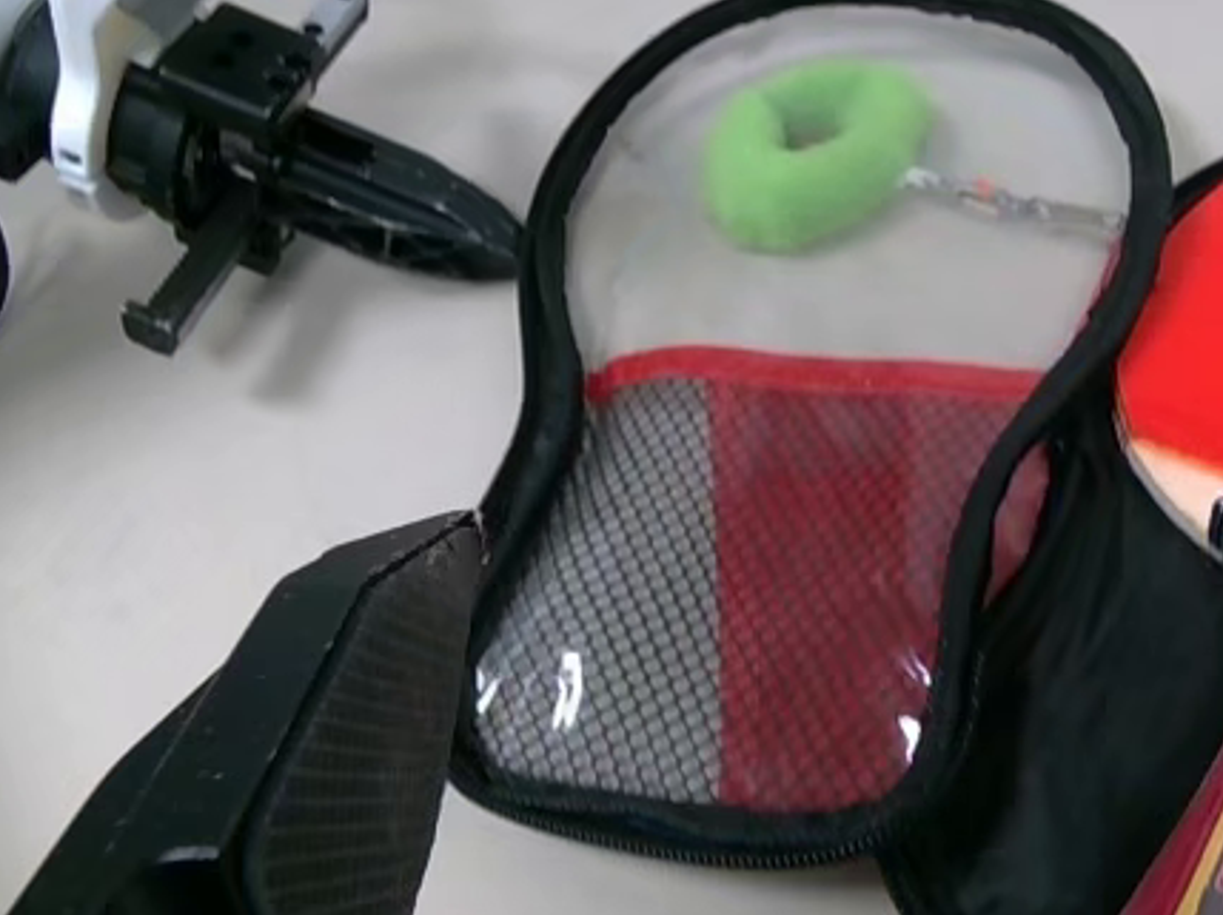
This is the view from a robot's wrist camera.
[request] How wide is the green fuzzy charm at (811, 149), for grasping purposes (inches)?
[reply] 3.0 in
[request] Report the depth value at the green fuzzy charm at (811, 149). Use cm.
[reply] 34.1 cm
